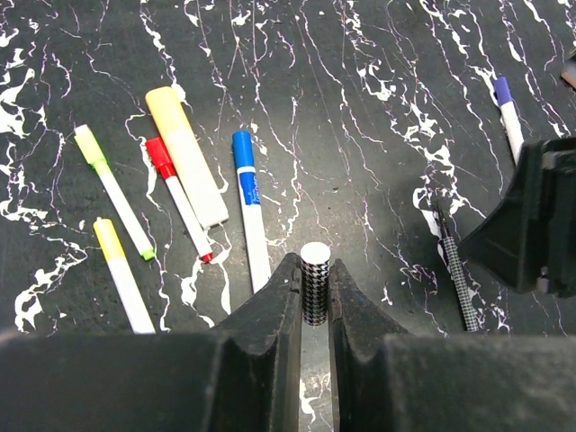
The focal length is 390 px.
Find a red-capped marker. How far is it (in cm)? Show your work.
Pixel: (155, 144)
Endpoints: (152, 138), (208, 262)
Size in the image = √((208 - 152)² + (262 - 138)²) = 136 px
Actual size ≈ 10.6 cm
Distance = focal length · actual size / size in the image = 390 · 10.6 / 136 = 30.4 cm
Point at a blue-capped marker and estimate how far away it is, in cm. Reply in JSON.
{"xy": [242, 139], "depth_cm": 31.5}
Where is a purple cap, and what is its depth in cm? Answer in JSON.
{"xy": [501, 85], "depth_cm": 40.9}
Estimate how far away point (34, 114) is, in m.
0.295
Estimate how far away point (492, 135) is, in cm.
40.1
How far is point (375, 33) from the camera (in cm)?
39.6
